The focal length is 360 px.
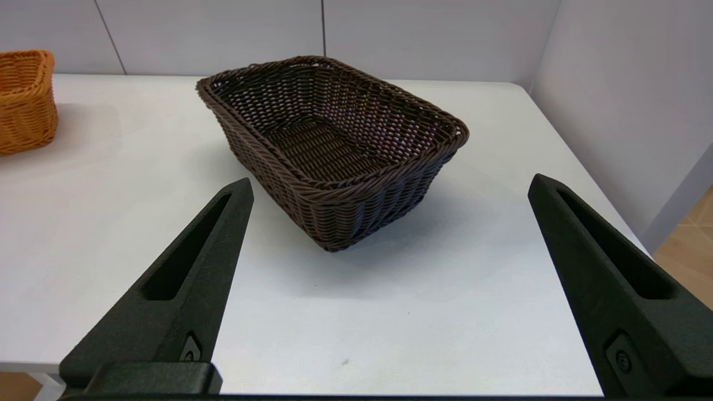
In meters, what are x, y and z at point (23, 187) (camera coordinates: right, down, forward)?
(-0.394, -0.018, 0.422)

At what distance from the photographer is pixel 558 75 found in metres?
0.60

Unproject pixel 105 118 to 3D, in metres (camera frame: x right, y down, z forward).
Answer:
(-0.398, -0.133, 0.565)

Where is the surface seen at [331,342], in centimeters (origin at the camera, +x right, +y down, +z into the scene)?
(-1.9, 10.6, 27.3)

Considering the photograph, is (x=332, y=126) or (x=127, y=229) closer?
(x=127, y=229)

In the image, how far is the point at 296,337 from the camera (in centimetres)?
27.6

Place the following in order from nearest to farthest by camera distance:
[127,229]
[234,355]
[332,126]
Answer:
[234,355] < [127,229] < [332,126]

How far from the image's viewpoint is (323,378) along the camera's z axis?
252mm

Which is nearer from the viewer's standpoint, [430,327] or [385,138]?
[430,327]

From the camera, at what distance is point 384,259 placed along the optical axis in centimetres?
33.6

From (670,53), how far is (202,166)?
549 millimetres

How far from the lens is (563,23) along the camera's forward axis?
58.2 centimetres

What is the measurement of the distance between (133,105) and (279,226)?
0.42 m

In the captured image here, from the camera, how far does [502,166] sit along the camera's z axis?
0.46 m

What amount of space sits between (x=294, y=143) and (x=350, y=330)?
0.27 m

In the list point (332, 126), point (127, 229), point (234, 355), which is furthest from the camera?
point (332, 126)

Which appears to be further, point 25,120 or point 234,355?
point 25,120

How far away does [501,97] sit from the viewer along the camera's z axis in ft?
2.05

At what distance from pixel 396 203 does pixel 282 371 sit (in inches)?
6.62

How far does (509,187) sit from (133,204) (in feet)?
1.42

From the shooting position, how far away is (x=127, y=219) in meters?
0.38

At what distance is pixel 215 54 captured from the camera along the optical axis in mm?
665

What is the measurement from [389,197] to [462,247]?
0.10 meters
